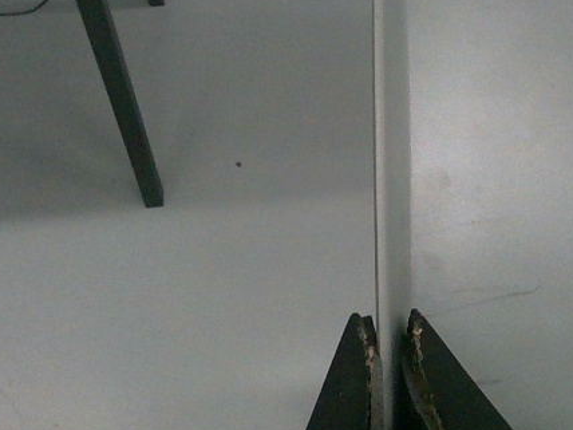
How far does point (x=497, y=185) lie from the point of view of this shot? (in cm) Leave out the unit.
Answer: 10.9
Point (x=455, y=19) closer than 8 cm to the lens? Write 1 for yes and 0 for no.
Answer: 0
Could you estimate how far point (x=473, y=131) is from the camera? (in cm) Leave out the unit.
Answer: 11.6
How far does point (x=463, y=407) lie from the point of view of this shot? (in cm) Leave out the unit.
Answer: 7.2
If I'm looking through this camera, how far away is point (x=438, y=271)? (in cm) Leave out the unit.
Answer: 10.2
